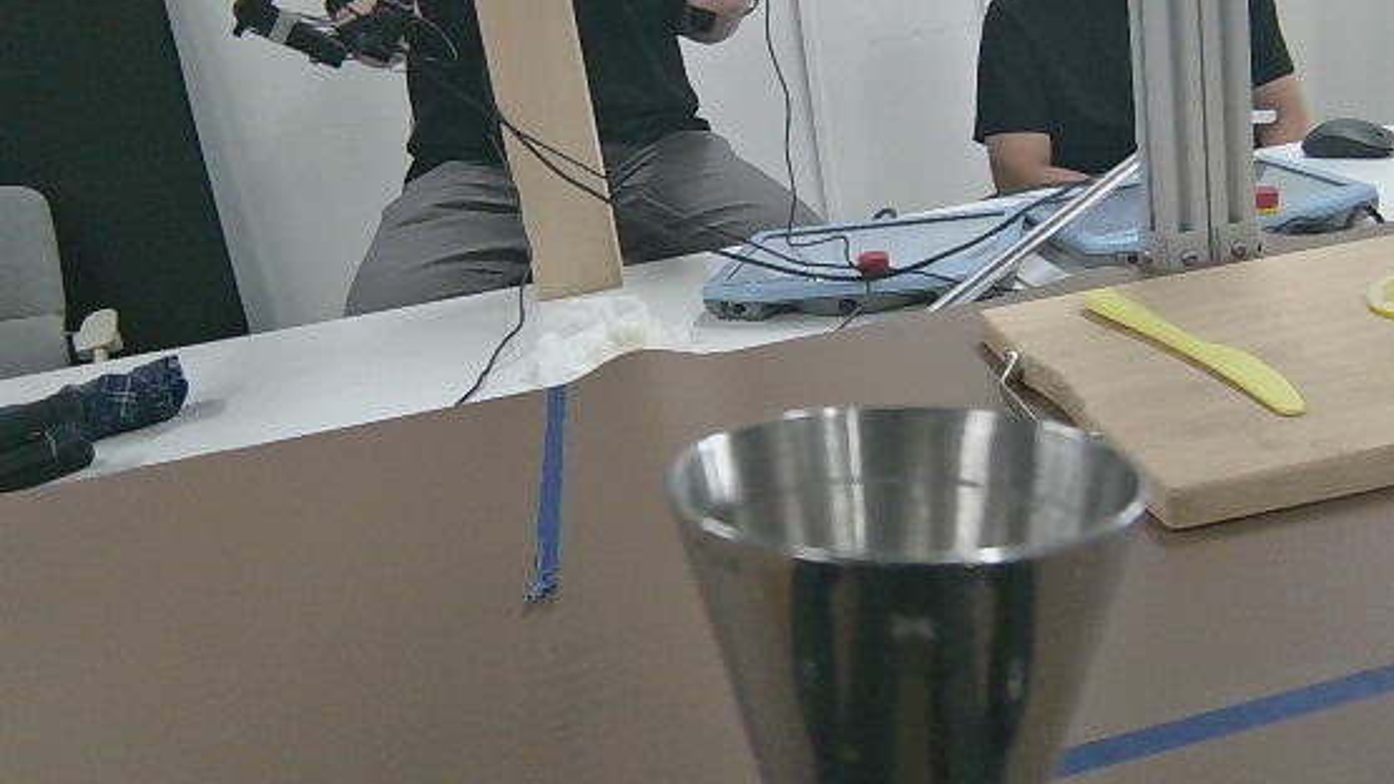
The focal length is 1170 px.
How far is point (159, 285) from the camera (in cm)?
224.7
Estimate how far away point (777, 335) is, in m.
1.040
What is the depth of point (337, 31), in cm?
130.6
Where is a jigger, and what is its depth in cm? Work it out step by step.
Position in the image: (905, 626)
Edge pixels: (714, 635), (1098, 635)
Apparent size = 1098 − 714 = 384 px
Actual size ≈ 5.0 cm
Distance from the camera = focal length × actual size ÷ apparent size = 1170 × 5.0 ÷ 384 = 15.2 cm
